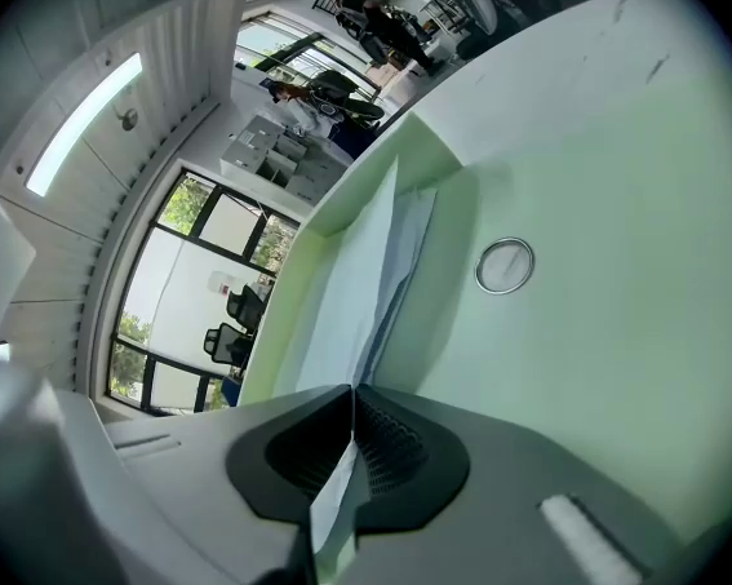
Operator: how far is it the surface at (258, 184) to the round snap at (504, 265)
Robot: About 284.8 cm
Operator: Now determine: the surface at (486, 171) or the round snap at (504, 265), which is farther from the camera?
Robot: The surface at (486, 171)
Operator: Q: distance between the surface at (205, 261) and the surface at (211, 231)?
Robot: About 44.1 cm
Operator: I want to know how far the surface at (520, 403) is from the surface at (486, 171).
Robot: About 13.1 cm
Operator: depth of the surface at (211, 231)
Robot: About 225.4 cm
